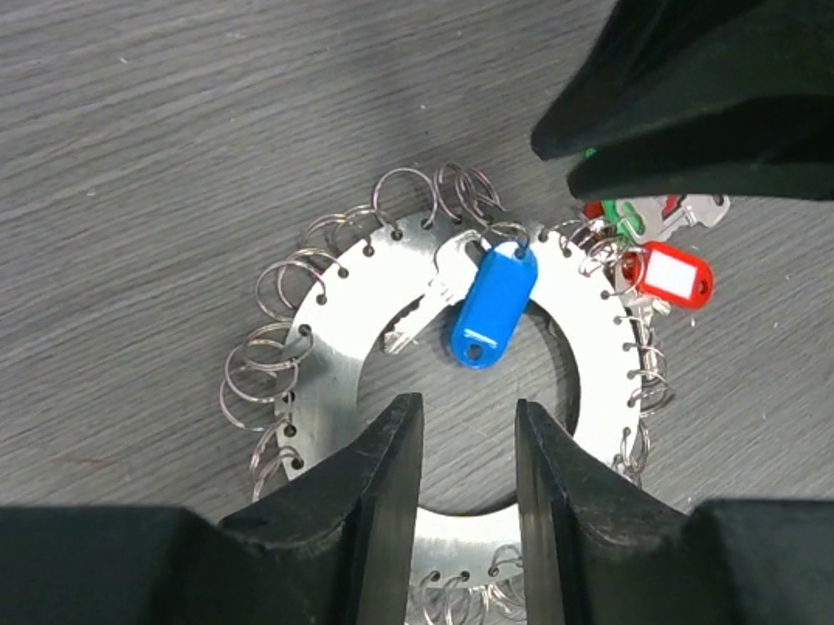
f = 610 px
> Consider two statements: the red-tagged key at pixel 672,275 is to the right of the blue-tagged key at pixel 496,301, and the red-tagged key at pixel 672,275 is to the left of the blue-tagged key at pixel 496,301. Which statement holds, the first claim or the second claim?
The first claim.
> If I poke the right side of the blue-tagged key at pixel 496,301, as seen in the image, does it move closer to the red-tagged key at pixel 672,275?
No.
